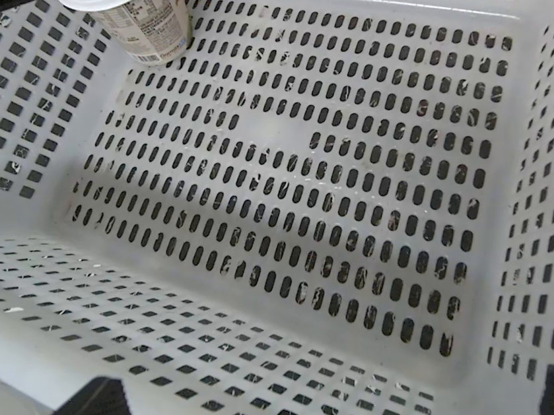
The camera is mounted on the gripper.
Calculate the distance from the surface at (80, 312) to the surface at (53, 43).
18.3 cm.
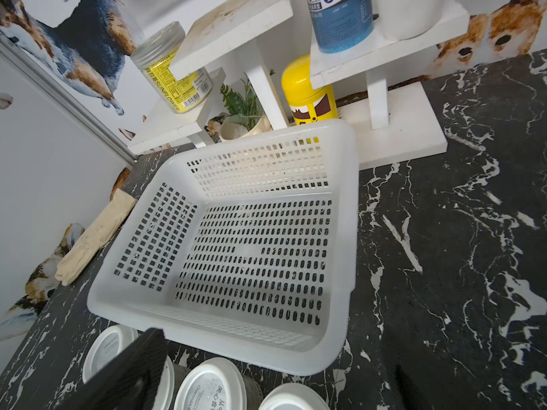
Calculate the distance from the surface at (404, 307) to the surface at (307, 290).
11.2 cm.
